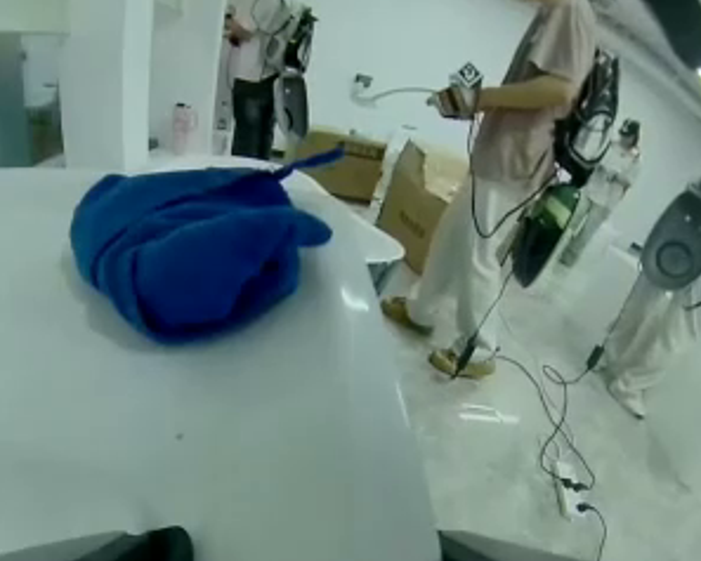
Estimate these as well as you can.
the surface at 362,86 depth estimate: 3535 mm
camera-nearest of the white countertop near 303,472 and the surface at 341,48: the white countertop near 303,472
the surface at 29,489 distance to camera: 65 mm
Euclidean the white countertop near 303,472–the surface at 341,48: 4006 mm
closest to lens, the surface at 187,293 or the surface at 416,213: the surface at 187,293
more distant of the surface at 130,418 / the surface at 532,413: the surface at 532,413
the surface at 362,86 ↔ the surface at 416,213 distance: 1933 mm
estimated 3D distance, the surface at 130,418 to the surface at 187,293: 47 mm
